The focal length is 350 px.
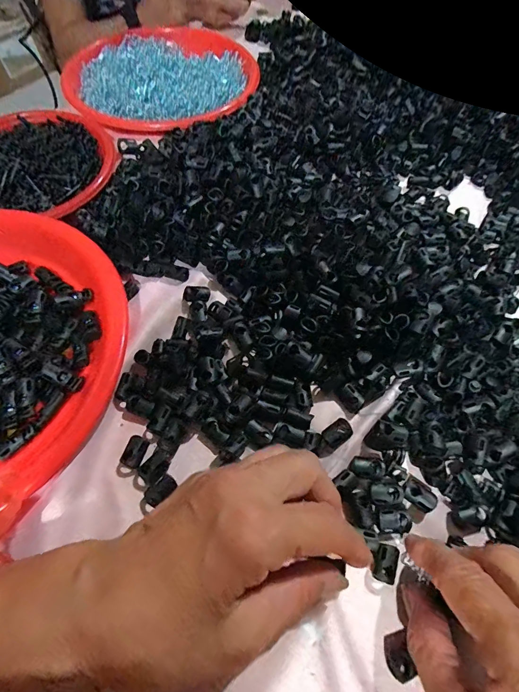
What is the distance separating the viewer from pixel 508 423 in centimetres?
23.6

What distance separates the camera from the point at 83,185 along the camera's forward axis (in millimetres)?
326

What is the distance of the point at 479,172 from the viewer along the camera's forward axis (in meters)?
0.359

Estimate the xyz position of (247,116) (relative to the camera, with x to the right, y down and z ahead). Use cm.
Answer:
(-1.2, -23.2, 35.0)

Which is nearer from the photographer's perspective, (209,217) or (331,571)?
(331,571)

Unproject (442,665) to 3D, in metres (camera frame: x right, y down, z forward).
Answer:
(0.084, 0.147, 0.158)

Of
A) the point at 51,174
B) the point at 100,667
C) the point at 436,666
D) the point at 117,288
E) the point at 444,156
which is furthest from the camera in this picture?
the point at 444,156

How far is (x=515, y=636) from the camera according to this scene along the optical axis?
133 mm

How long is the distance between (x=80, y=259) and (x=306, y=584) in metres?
0.282

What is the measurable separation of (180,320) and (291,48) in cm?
40.1

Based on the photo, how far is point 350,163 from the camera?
1.162 feet

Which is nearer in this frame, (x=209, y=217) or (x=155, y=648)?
(x=155, y=648)

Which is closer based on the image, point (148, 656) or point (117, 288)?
point (148, 656)

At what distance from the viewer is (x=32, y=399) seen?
23.5 cm

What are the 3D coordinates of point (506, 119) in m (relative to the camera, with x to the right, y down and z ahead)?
(0.256, -0.234, 0.358)

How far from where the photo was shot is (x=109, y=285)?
27.3 cm

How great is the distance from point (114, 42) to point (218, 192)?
324mm

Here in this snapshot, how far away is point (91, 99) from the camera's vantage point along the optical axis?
0.389 m

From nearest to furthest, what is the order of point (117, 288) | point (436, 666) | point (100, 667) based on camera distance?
point (100, 667) → point (436, 666) → point (117, 288)

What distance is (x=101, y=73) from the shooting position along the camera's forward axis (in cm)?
40.7

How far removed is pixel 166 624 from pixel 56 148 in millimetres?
397

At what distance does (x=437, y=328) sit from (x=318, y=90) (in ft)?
0.941

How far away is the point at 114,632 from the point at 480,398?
24.3 cm
